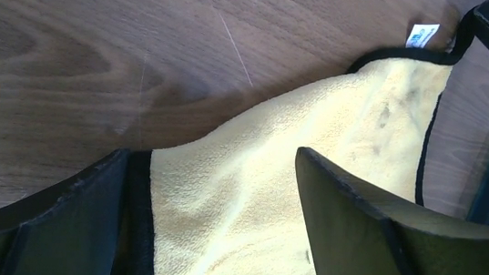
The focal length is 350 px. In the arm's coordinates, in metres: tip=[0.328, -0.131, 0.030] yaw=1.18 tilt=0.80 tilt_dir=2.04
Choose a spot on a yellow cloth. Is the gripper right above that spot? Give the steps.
Yellow cloth: pixel (233, 267)
Where the gripper would land: (191, 140)
Offset right in the picture ≈ 0.024 m
Offset up in the picture ≈ -0.083 m
Picture right, in the arm's axes = (cos(yaw), sin(yaw)) = (cos(1.18), sin(1.18)) = (0.381, 0.925)
Picture up, in the arm's axes = (-sin(yaw), cos(yaw)) = (-0.925, 0.381)
Move = offset right · picture right + offset up · picture up = 0.024 · (0.381, 0.925) + (-0.083) · (-0.925, 0.381) = (0.086, -0.009) m
Target = tip + move = (0.328, -0.131) + (0.086, -0.009) = (0.414, -0.140) m
Length of the move = √(0.086² + (-0.009)²) = 0.086 m
Lined up (within 0.02 m)? 0.086 ≥ 0.02, so no
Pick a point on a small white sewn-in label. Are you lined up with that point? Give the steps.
Small white sewn-in label: pixel (423, 32)
Where the gripper would land: (191, 140)
Offset right in the picture ≈ 0.204 m
Offset up in the picture ≈ 0.037 m
Picture right, in the arm's axes = (cos(yaw), sin(yaw)) = (cos(1.18), sin(1.18)) = (0.381, 0.925)
Picture up, in the arm's axes = (-sin(yaw), cos(yaw)) = (-0.925, 0.381)
Move = offset right · picture right + offset up · picture up = 0.204 · (0.381, 0.925) + 0.037 · (-0.925, 0.381) = (0.043, 0.203) m
Target = tip + move = (0.328, -0.131) + (0.043, 0.203) = (0.371, 0.072) m
Length of the move = √(0.043² + 0.203²) = 0.208 m
Lined up (within 0.02 m)? 0.208 ≥ 0.02, so no
